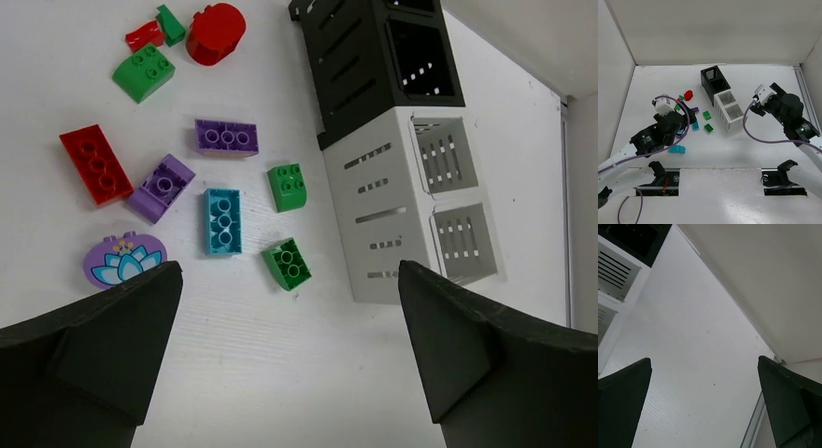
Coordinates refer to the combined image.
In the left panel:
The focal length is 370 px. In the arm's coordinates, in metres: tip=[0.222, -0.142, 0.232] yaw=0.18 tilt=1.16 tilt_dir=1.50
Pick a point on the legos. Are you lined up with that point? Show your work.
Legos: pixel (226, 137)
Going straight down, the gripper lands at: (179, 289)
Offset right in the picture ≈ 0.034 m
Offset up in the picture ≈ 0.152 m
Picture right, in the arm's axes = (cos(yaw), sin(yaw)) = (cos(0.18), sin(0.18)) = (0.984, 0.179)
Picture up, in the arm's axes = (-sin(yaw), cos(yaw)) = (-0.179, 0.984)
Move = offset right × picture right + offset up × picture up = 0.034 × (0.984, 0.179) + 0.152 × (-0.179, 0.984) = (0.006, 0.156) m
New position = tip + move = (0.222, -0.142) + (0.006, 0.156) = (0.228, 0.014) m
Length of the move = √(0.006² + 0.156²) = 0.156 m
Lined up (within 0.02 m)? 0.156 ≥ 0.02, so no
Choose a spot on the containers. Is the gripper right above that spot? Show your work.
Containers: pixel (374, 216)
Going straight down, the gripper lands at: (179, 289)
Offset right in the picture ≈ 0.181 m
Offset up in the picture ≈ 0.076 m
Picture right, in the arm's axes = (cos(yaw), sin(yaw)) = (cos(0.18), sin(0.18)) = (0.984, 0.179)
Picture up, in the arm's axes = (-sin(yaw), cos(yaw)) = (-0.179, 0.984)
Move = offset right × picture right + offset up × picture up = 0.181 × (0.984, 0.179) + 0.076 × (-0.179, 0.984) = (0.164, 0.107) m
New position = tip + move = (0.222, -0.142) + (0.164, 0.107) = (0.386, -0.035) m
Length of the move = √(0.164² + 0.107²) = 0.196 m
Lined up (within 0.02 m)? 0.196 ≥ 0.02, so no
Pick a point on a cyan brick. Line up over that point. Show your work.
Cyan brick: pixel (222, 221)
Going straight down, the gripper lands at: (179, 289)
Offset right in the picture ≈ 0.034 m
Offset up in the picture ≈ 0.066 m
Picture right, in the arm's axes = (cos(yaw), sin(yaw)) = (cos(0.18), sin(0.18)) = (0.984, 0.179)
Picture up, in the arm's axes = (-sin(yaw), cos(yaw)) = (-0.179, 0.984)
Move = offset right × picture right + offset up × picture up = 0.034 × (0.984, 0.179) + 0.066 × (-0.179, 0.984) = (0.022, 0.071) m
New position = tip + move = (0.222, -0.142) + (0.022, 0.071) = (0.244, -0.071) m
Length of the move = √(0.022² + 0.071²) = 0.074 m
Lined up to begin with (within 0.02 m)? 0.074 ≥ 0.02, so no
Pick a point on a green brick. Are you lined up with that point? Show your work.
Green brick: pixel (286, 264)
Going straight down, the gripper lands at: (179, 289)
Offset right in the picture ≈ 0.103 m
Offset up in the picture ≈ 0.026 m
Picture right, in the arm's axes = (cos(yaw), sin(yaw)) = (cos(0.18), sin(0.18)) = (0.984, 0.179)
Picture up, in the arm's axes = (-sin(yaw), cos(yaw)) = (-0.179, 0.984)
Move = offset right × picture right + offset up × picture up = 0.103 × (0.984, 0.179) + 0.026 × (-0.179, 0.984) = (0.097, 0.044) m
New position = tip + move = (0.222, -0.142) + (0.097, 0.044) = (0.319, -0.098) m
Length of the move = √(0.097² + 0.044²) = 0.107 m
Lined up (within 0.02 m)? 0.107 ≥ 0.02, so no
